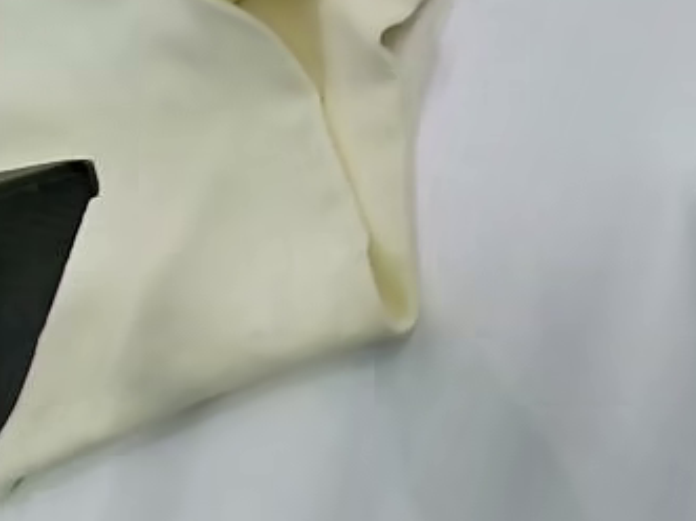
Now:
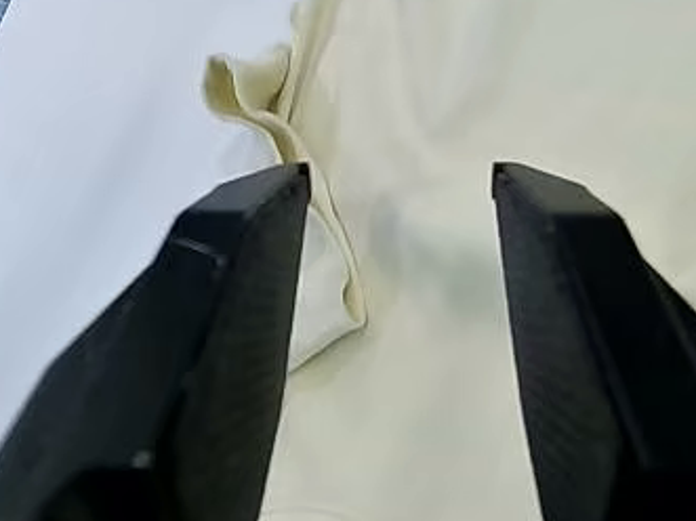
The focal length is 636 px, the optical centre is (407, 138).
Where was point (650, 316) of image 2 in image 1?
on the gripper
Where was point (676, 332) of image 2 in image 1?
on the gripper
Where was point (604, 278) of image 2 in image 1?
on the gripper
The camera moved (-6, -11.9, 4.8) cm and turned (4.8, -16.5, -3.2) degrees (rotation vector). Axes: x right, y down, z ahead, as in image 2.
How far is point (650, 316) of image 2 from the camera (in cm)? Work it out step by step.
Match in image 1: it moves with the camera, so can't triangulate
Depth ≈ 6.4 cm
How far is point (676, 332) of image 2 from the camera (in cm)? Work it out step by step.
Match in image 1: it moves with the camera, so can't triangulate
Depth ≈ 6.3 cm
